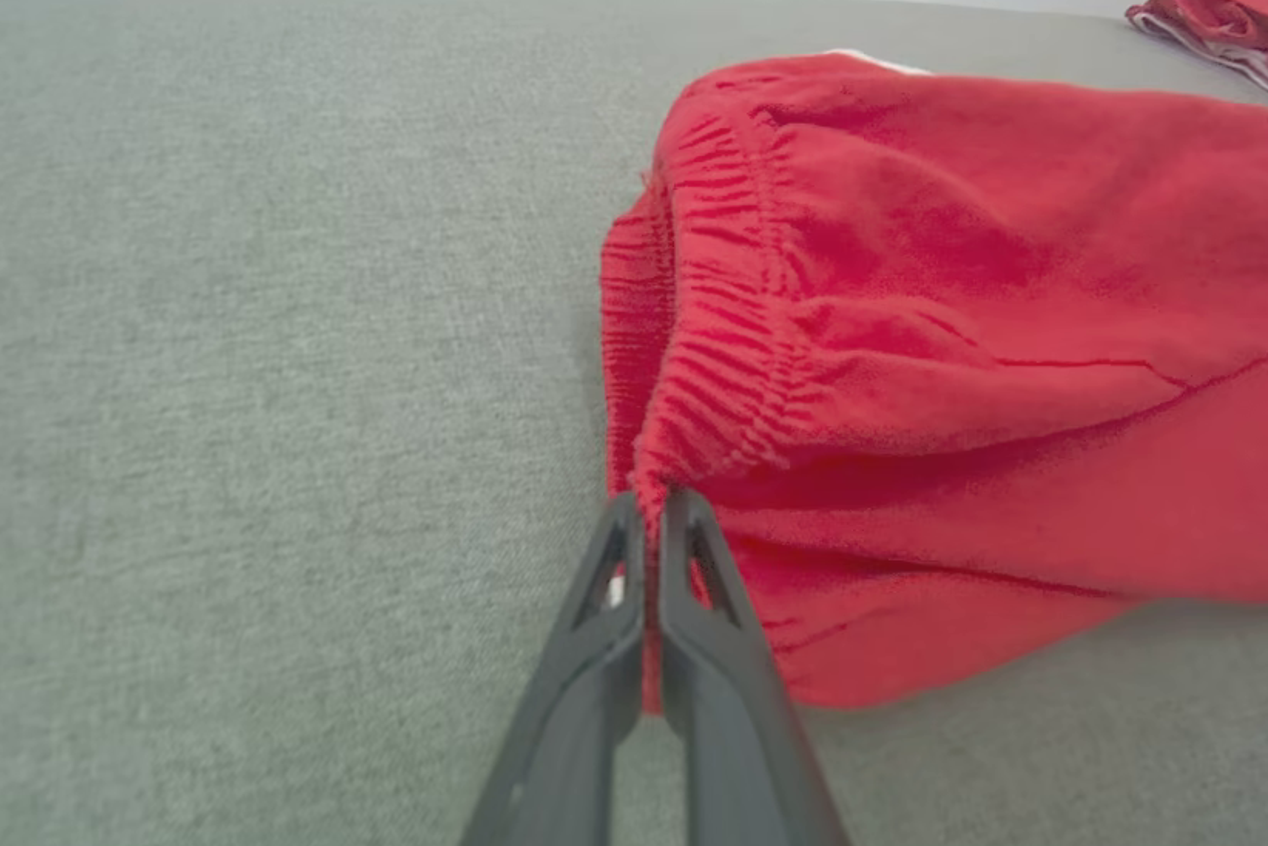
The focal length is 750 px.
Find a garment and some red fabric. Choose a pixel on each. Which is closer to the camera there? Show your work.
Garment: at (1228, 16), depth ~ 43.2 cm
Red fabric: at (1063, 355), depth ~ 15.8 cm
Comparison: 15.8 < 43.2
Closer: red fabric
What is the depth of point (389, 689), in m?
0.136
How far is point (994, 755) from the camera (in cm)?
15.0
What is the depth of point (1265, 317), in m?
0.188
